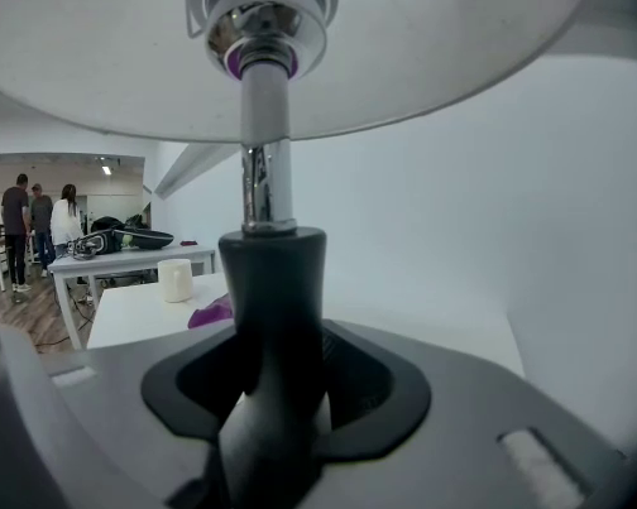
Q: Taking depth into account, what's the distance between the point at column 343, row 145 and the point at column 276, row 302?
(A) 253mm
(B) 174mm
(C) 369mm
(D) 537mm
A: D
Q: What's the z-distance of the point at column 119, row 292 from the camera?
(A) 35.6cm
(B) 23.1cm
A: A
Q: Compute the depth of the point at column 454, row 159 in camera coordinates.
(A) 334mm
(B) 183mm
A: A
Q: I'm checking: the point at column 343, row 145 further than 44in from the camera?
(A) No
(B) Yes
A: A
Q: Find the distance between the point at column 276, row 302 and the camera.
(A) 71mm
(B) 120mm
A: A
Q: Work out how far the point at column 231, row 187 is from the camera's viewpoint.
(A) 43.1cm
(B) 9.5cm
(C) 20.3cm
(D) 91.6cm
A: D
